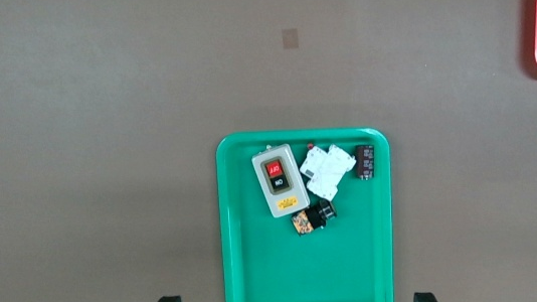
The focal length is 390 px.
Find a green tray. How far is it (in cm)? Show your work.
Position in the image: (323, 283)
Opposite edges: (222, 237), (391, 229)
Apparent size = sqrt((391 - 222)^2 + (237 - 229)^2) = 169 px
True size: about 26.6 cm
Depth = focal length * true size / apparent size = 390 * 26.6 / 169 = 61.4 cm
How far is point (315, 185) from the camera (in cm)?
58.9
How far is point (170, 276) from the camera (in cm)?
63.2
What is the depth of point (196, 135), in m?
0.610
